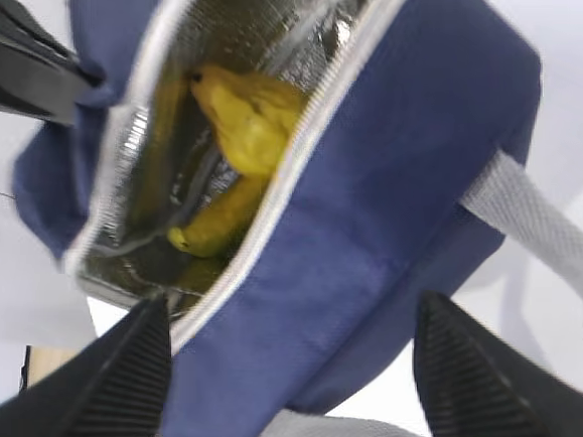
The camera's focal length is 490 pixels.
Prompt: Up or down, going by the wrist camera, to point the end effector at the bag located at <429, 88>?
A) up B) down
Response: A) up

Prompt: Need the left-right offset of the bag located at <429, 88> wrt the fingertips.
A) 4 cm right B) 4 cm left
Response: A) 4 cm right

Prompt: Along the approach vector, what's the offset from the TCP to the bag located at <429, 88>?
A) 15 cm B) 7 cm C) 3 cm
Response: C) 3 cm

